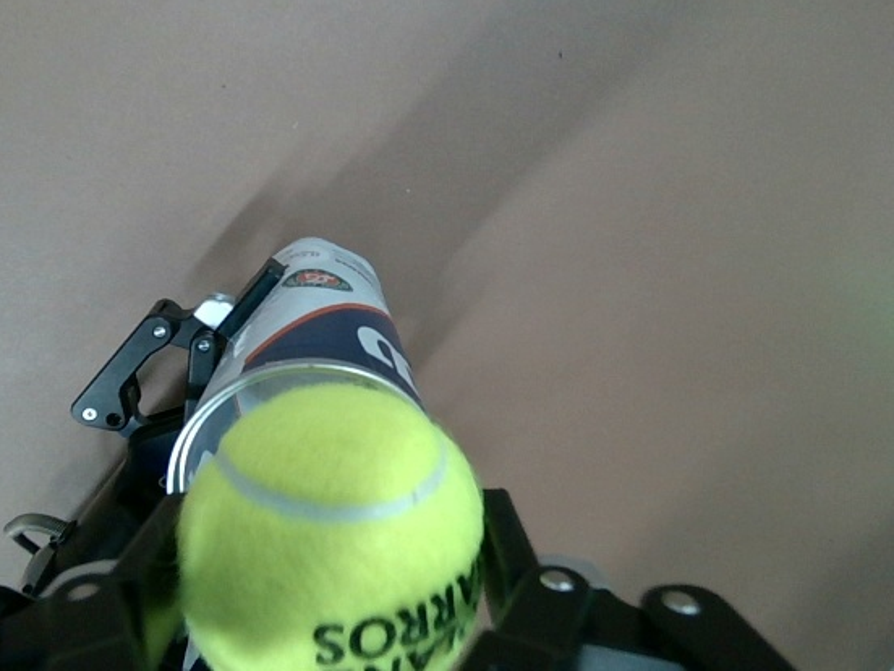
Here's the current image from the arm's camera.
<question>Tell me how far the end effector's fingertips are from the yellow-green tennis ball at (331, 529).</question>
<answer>approx. 2 inches</answer>
